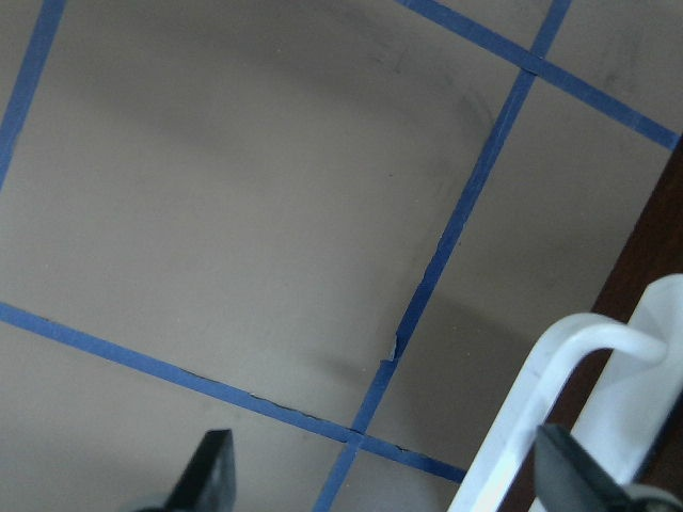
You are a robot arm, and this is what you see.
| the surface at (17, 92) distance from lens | 9.9 inches. |
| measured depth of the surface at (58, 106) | 10.0 inches. |
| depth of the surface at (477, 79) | 10.9 inches. |
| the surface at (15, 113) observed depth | 9.9 inches. |
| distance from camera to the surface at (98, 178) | 10.3 inches. |
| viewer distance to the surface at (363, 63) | 10.5 inches. |
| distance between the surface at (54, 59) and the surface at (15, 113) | 1.4 inches. |
